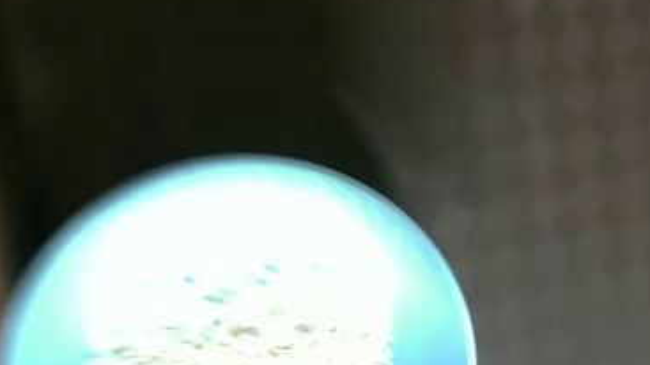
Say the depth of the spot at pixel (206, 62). The image puts the spot at pixel (206, 62) at a depth of 0.183 meters.
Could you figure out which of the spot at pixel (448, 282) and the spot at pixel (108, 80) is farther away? Seen from the camera, of the spot at pixel (448, 282) and the spot at pixel (108, 80) the further one is the spot at pixel (108, 80).
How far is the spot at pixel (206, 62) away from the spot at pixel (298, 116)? The actual distance between the spot at pixel (206, 62) and the spot at pixel (298, 116) is close to 0.033 meters.
